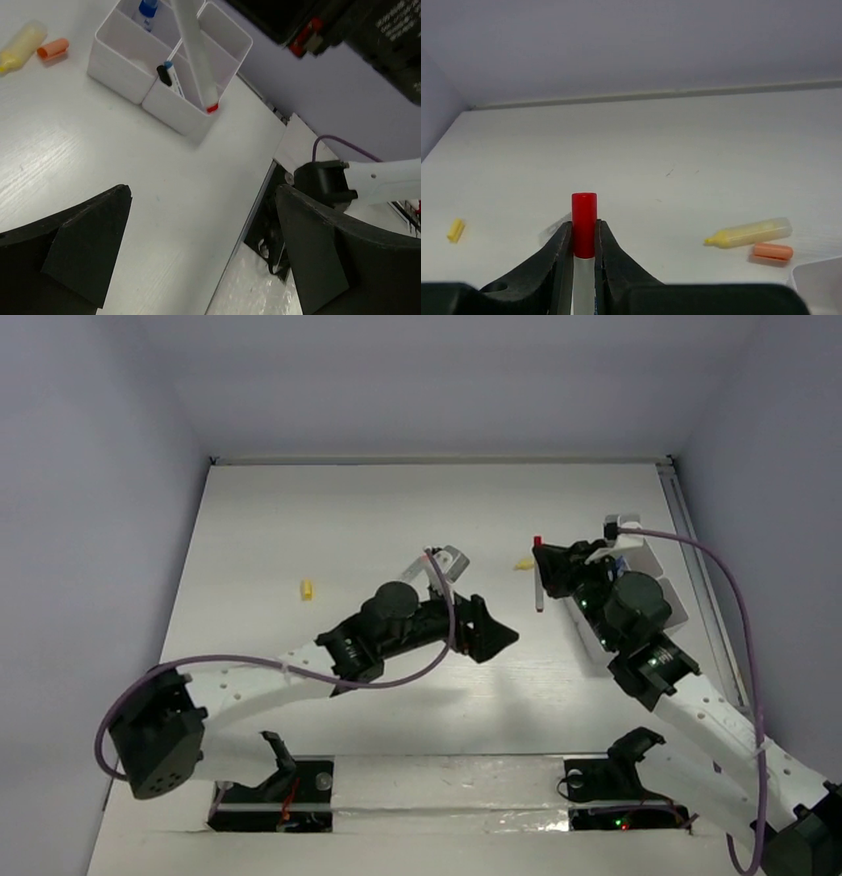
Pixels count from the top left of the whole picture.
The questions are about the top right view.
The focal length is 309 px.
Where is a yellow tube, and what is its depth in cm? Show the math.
Pixel: (750, 230)
Edges: (704, 243), (791, 225)
Span in the image = √((791 - 704)² + (243 - 225)²) = 89 px
Physical span ≈ 10.5 cm
Depth = focal length · physical span / span in the image = 309 · 10.5 / 89 = 36.5 cm
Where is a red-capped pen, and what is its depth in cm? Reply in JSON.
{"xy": [584, 216], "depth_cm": 14.1}
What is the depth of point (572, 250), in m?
0.128
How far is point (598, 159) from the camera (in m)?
0.567
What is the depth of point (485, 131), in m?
0.769
